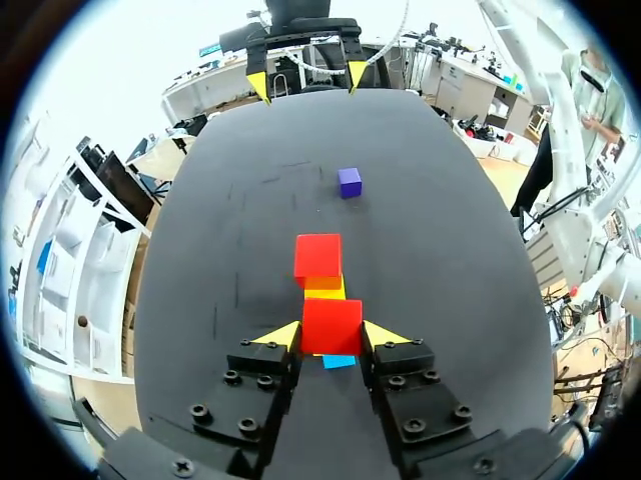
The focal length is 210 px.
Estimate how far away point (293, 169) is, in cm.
35.0
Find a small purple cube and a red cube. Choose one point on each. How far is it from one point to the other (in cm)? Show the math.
Small purple cube: pixel (351, 182), depth ≈ 28.5 cm
Red cube: pixel (333, 322), depth ≈ 10.0 cm
Gap across the image ≈ 12.9 cm
Depth gap = 28.5 - 10.0 = 18.5 cm
Straight-line distance = sqrt(gap across the image^2 + depth gap^2) = sqrt(12.9^2 + 18.5^2) = 22.6 cm
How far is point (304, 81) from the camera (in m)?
1.807
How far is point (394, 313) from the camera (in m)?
0.228
